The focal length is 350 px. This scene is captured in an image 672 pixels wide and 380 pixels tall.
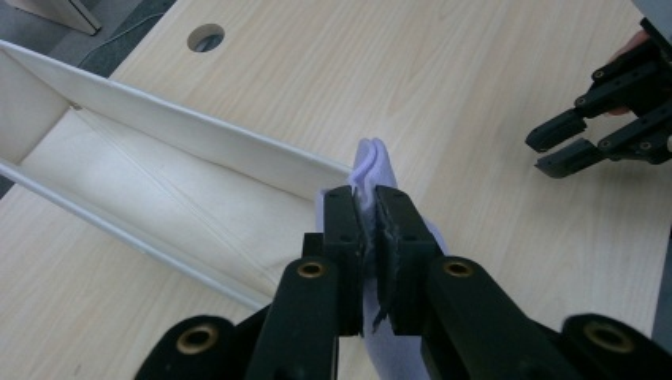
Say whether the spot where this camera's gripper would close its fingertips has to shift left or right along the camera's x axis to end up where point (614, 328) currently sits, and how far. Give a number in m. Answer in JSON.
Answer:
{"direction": "right", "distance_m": 0.036}

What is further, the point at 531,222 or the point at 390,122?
the point at 390,122

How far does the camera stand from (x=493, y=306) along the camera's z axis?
0.193ft

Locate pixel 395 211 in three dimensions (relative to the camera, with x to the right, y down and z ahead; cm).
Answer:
(1.6, 0.6, 9.0)

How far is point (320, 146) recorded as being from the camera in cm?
34.8

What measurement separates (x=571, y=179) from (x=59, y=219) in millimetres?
500

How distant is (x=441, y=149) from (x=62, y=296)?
1.257 feet

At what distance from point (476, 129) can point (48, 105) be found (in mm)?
462

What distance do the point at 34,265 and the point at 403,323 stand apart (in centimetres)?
40.6

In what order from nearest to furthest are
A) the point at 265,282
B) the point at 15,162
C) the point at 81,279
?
the point at 265,282 → the point at 81,279 → the point at 15,162

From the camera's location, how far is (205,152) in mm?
326

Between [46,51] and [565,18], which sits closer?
[565,18]

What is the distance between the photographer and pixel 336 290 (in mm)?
65

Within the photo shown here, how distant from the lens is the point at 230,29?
0.43m

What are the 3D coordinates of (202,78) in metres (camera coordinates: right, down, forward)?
(-0.158, -0.132, 0.404)

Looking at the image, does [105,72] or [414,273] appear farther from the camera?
[105,72]

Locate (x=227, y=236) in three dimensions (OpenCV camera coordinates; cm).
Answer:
(-9.8, 4.2, 31.1)

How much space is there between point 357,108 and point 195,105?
18.4cm

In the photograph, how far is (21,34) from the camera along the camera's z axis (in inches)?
58.23

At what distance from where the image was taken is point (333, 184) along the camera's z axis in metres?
0.25

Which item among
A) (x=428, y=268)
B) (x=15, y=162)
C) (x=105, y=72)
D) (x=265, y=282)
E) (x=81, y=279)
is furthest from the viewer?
(x=105, y=72)

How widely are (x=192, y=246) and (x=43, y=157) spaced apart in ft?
0.71

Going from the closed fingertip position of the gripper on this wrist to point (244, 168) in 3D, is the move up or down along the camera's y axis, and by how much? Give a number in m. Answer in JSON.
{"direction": "up", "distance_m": 0.027}

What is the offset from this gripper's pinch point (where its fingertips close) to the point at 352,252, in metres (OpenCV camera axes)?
(-0.006, 0.007, -0.036)

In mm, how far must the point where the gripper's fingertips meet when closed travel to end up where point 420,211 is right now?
208

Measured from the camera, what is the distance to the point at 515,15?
0.39 meters

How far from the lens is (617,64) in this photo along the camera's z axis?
0.25 metres
